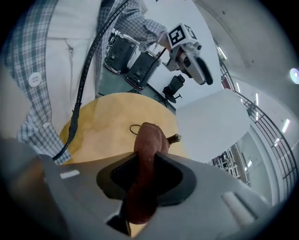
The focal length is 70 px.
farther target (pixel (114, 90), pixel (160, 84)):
Pixel (160, 84)
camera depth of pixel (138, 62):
1.49 m
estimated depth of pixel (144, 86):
2.01 m
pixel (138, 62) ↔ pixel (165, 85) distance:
1.15 m
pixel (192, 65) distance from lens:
0.15 m
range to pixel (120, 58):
1.41 m
